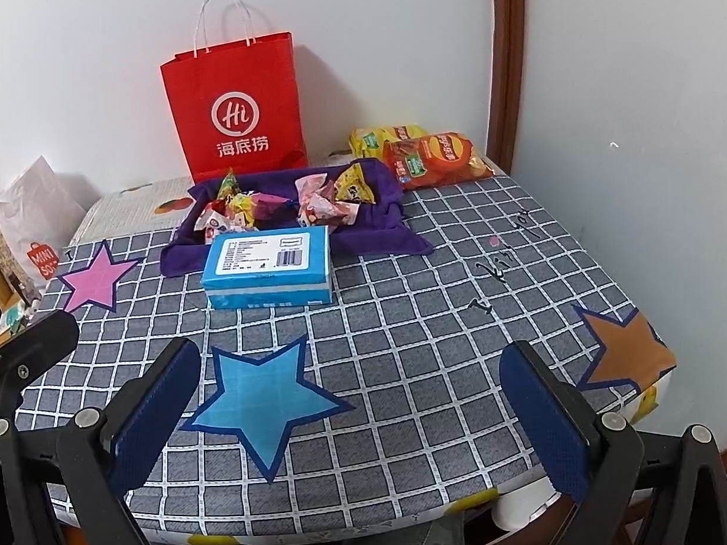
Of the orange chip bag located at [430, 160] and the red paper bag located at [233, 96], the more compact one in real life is the orange chip bag.
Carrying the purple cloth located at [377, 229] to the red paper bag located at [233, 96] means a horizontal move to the left in the frame.
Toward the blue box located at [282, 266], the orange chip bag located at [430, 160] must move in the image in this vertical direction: down.
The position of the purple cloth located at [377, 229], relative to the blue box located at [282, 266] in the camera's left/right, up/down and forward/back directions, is 120 millimetres to the right, 46 millimetres up and 128 millimetres forward.
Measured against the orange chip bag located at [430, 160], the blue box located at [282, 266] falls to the left in the image.
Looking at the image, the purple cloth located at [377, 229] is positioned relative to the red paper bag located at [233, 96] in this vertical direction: down.
